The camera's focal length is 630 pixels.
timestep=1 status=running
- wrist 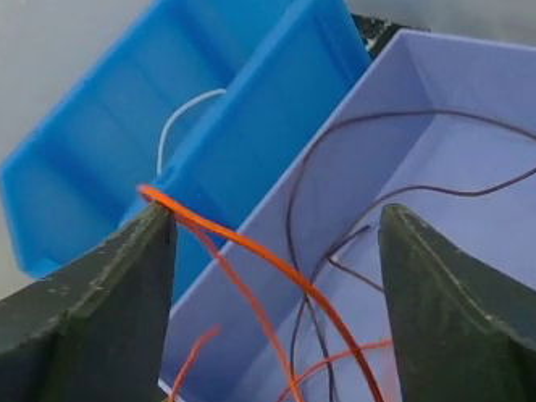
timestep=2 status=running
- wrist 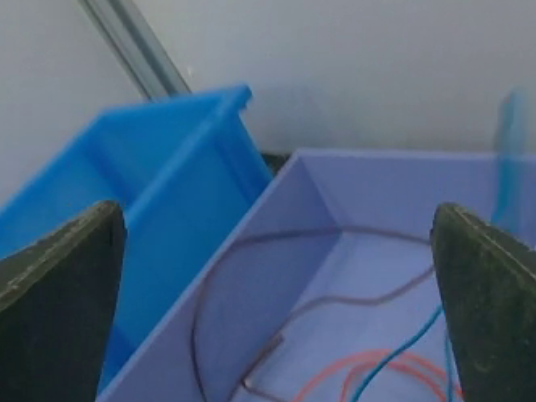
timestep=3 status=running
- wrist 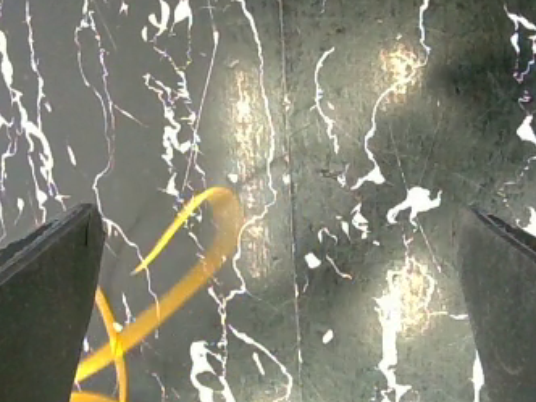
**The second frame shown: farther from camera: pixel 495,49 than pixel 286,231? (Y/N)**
N

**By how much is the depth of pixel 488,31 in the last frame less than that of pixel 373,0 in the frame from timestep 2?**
0.144 m

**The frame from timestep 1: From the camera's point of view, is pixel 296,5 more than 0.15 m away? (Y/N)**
Y

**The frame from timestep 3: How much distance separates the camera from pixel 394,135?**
0.228 m

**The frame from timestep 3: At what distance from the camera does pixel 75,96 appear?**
0.313 m

